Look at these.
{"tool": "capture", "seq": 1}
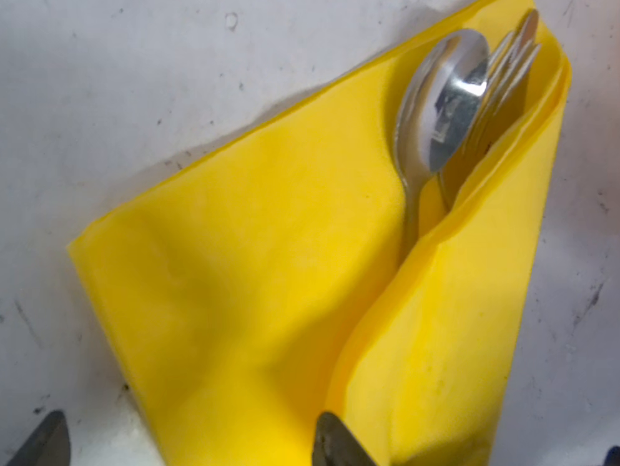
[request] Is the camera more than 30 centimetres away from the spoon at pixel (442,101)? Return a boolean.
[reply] False
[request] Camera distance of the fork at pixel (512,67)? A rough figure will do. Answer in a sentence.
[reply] Its depth is about 17 centimetres.
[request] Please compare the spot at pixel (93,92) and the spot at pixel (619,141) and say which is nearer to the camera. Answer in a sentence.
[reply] The spot at pixel (93,92) is nearer.
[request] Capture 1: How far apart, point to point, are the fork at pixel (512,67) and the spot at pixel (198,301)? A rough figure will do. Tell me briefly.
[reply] Approximately 14 centimetres.
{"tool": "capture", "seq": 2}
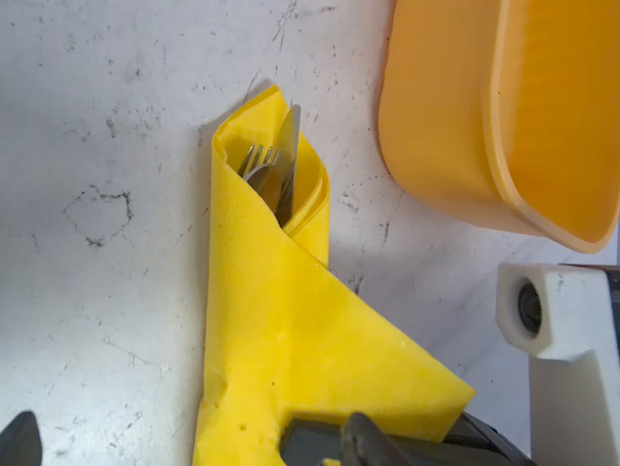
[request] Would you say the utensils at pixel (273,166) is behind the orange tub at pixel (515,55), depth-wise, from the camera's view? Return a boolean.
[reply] False
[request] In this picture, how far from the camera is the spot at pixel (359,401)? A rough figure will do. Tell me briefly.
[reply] About 18 centimetres from the camera.
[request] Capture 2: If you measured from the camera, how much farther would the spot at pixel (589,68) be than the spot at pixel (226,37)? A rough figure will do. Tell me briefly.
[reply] 15 centimetres farther.
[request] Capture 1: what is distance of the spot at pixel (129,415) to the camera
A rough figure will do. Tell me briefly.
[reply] Depth: 11 centimetres.
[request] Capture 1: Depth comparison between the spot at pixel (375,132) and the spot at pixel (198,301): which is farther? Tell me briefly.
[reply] The spot at pixel (375,132), by depth.
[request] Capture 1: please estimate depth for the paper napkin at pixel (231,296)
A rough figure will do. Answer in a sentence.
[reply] The paper napkin at pixel (231,296) sits about 12 centimetres away.
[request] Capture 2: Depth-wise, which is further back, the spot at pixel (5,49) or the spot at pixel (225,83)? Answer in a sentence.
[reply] The spot at pixel (225,83) is further away.
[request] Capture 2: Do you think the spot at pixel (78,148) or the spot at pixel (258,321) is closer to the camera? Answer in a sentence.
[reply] It looks like the spot at pixel (78,148) is nearer.
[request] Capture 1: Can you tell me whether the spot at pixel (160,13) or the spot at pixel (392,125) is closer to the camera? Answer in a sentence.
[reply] The spot at pixel (160,13) sits closer.
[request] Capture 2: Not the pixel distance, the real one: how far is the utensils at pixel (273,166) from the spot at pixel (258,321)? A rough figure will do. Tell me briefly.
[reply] Approximately 6 centimetres.
